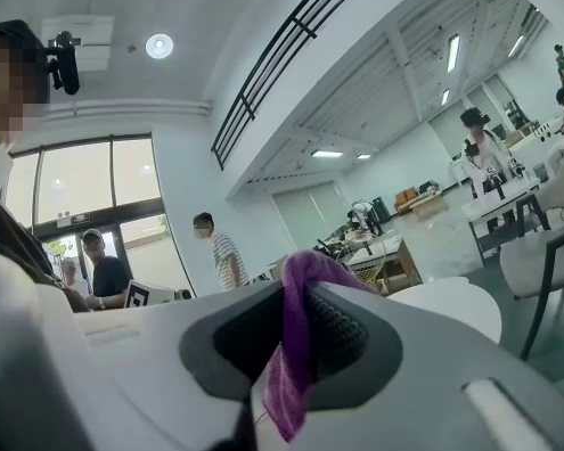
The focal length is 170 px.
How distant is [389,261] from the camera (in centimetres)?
169.5

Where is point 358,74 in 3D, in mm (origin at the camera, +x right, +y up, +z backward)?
(1090, 2173, -1787)

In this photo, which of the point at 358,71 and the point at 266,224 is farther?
the point at 266,224

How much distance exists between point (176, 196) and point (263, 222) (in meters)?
1.992

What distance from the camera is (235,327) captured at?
0.072 m

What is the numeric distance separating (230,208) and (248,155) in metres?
1.316

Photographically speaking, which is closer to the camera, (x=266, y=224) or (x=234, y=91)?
(x=234, y=91)

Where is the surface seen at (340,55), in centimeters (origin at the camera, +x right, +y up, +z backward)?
(62.3, 188.6, -130.4)

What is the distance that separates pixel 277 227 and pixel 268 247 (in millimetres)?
601

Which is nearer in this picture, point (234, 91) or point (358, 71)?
point (358, 71)

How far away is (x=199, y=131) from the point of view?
3451 millimetres

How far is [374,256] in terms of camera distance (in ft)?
5.576

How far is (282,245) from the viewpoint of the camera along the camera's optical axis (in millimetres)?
4213

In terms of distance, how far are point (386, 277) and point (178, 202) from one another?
3.554 m

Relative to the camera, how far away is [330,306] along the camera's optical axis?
0.084 m

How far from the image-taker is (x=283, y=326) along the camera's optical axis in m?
0.105

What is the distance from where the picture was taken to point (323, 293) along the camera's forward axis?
3.68 inches

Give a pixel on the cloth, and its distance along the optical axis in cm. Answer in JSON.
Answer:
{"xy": [297, 350], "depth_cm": 10.0}
